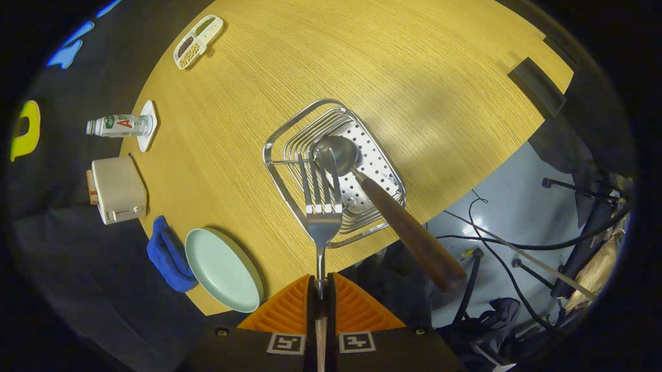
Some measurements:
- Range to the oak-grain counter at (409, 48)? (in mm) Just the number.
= 193
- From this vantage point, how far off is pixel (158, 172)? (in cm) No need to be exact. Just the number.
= 41
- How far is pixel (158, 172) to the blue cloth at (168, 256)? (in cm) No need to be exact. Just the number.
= 24
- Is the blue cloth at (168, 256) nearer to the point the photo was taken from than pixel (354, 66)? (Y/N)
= N.
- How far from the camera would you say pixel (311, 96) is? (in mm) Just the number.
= 247
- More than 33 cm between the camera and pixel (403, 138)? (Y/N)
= N.
